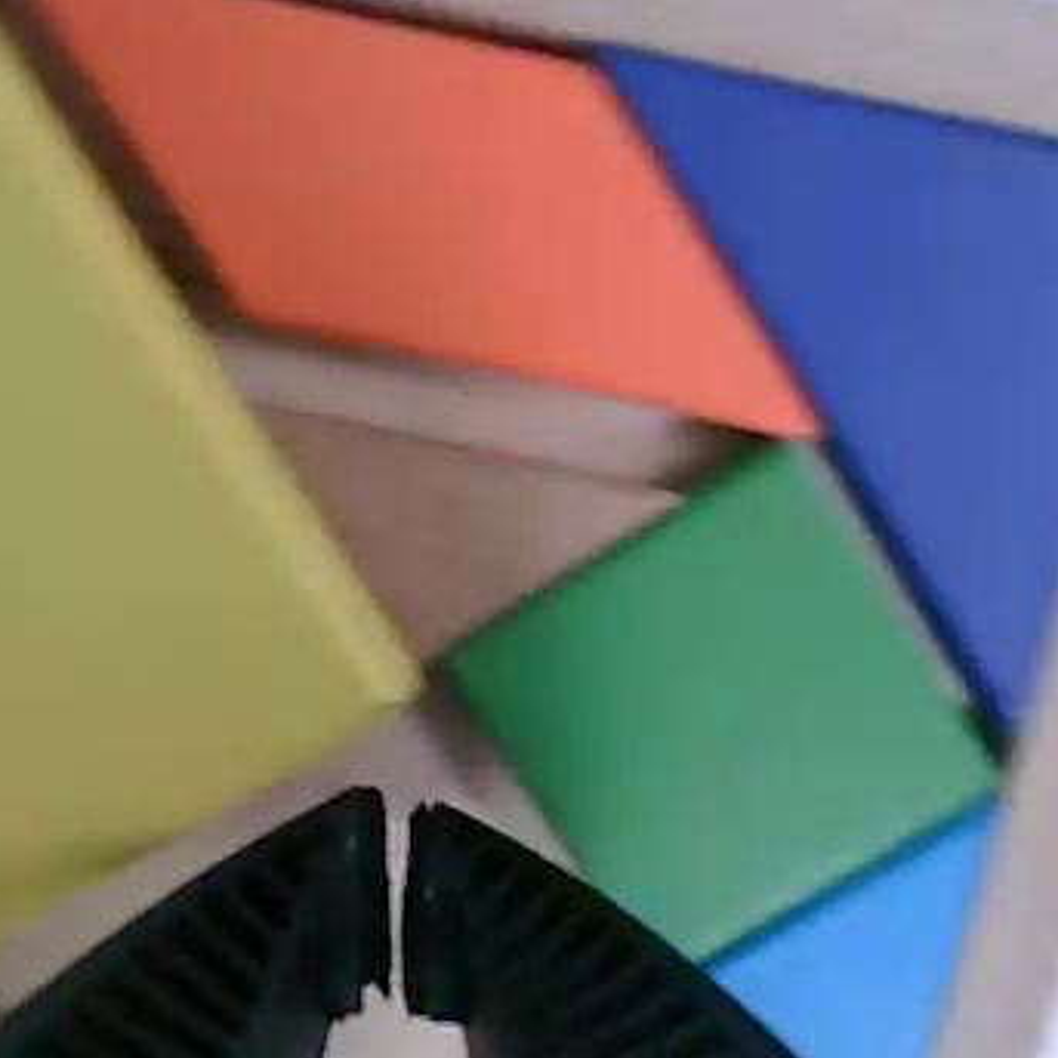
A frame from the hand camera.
To grasp the green square, what opening width is needed, in mm? 37
Checking: how far is the green square from my camera right now, in mm? 129
How much distance separates the camera from the yellow triangle at (115, 630), in mm? 120
From where this photo was taken, how far away is the blue triangle at (945, 269), in mm? 117
